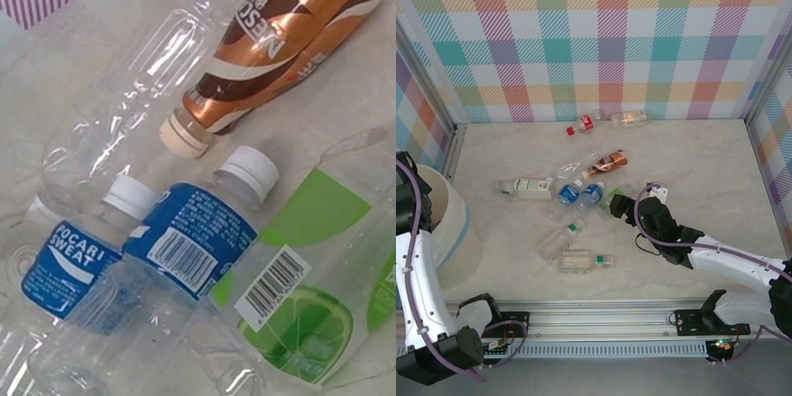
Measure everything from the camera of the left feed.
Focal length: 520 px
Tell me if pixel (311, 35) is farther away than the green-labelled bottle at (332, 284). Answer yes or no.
yes
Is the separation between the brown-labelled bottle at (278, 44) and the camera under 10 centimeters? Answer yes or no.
no
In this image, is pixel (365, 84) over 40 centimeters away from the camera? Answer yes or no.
no
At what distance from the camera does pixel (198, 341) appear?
8.7 inches
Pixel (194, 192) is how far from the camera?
10.3 inches
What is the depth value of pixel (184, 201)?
10.2 inches
